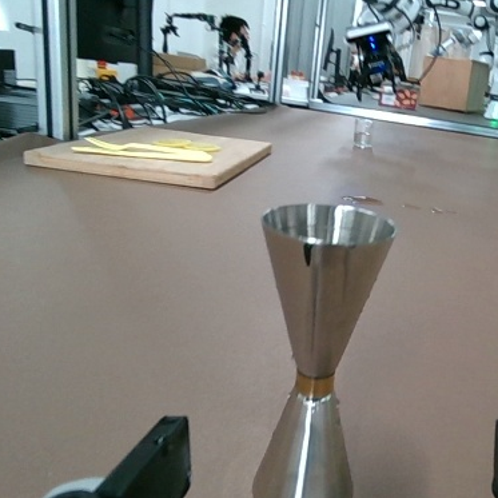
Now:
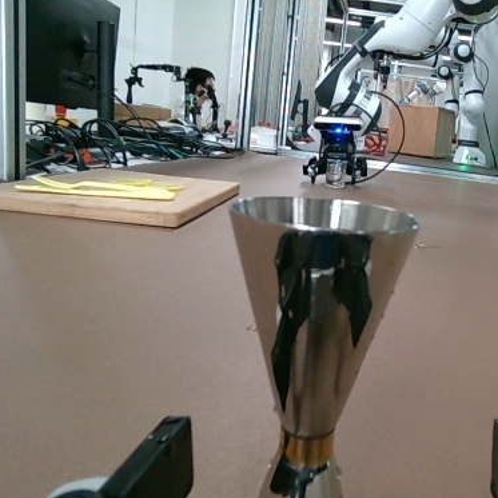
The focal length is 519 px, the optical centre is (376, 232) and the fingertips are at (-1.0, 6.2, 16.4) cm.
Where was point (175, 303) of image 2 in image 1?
[216, 262]
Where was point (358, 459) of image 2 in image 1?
[358, 398]
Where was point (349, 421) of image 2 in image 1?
[351, 368]
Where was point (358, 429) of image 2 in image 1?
[360, 376]
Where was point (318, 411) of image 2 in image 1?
[323, 359]
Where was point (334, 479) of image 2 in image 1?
[334, 407]
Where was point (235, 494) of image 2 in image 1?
[264, 417]
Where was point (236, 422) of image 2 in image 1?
[266, 364]
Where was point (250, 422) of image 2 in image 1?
[276, 364]
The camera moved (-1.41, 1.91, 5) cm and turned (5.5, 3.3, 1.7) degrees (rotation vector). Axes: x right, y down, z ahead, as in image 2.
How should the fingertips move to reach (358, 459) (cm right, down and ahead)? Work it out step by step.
In image 1: (358, 398)
Lens distortion: small
Corrected for the turn = (358, 398) rotated by (-5.5, -3.3, -1.7) degrees = (333, 456)
Disparity in x = 333 - 358 = -25 px
Pixels from centre = 333 - 376 = -43 px
Depth = (focal length * move right - pixels from centre * move ahead) / disparity = (519 * (-1.41) - (-43) * 5) / (-25) = (-731.79 - (-215)) / (-25) = -516.79 / (-25) = 20.7 cm
Right of the camera = (x - centre x) * depth / focal length = (358 - 376) * 20.7 / 519 = -0.7 cm
Down from the camera = (y - centre y) * depth / focal length = (459 - 232) * 20.7 / 519 = 9.1 cm
Offset = (right, down, depth) - fingertips = (-0.7, 9.1, 20.7) - (-1.0, 6.2, 16.4) = (0.3, 2.9, 4.3) cm
Is that point where the fingertips would close? no
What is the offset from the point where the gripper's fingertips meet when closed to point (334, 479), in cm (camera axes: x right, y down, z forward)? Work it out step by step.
In image 1: (334, 407)
Lens distortion: small
Corrected for the turn = (334, 407) rotated by (-5.5, -3.3, -1.7) degrees = (308, 468)
Disparity in x = 308 - 334 = -26 px
Pixels from centre = 308 - 376 = -68 px
Depth = (focal length * move right - pixels from centre * move ahead) / disparity = (519 * (-1.41) - (-68) * 5) / (-26) = (-731.79 - (-340)) / (-26) = -391.79 / (-26) = 15.1 cm
Right of the camera = (x - centre x) * depth / focal length = (334 - 376) * 15.1 / 519 = -1.2 cm
Down from the camera = (y - centre y) * depth / focal length = (479 - 232) * 15.1 / 519 = 7.2 cm
Offset = (right, down, depth) - fingertips = (-1.2, 7.2, 15.1) - (-1.0, 6.2, 16.4) = (-0.2, 1.0, -1.3) cm
Is that point where the fingertips would close? yes
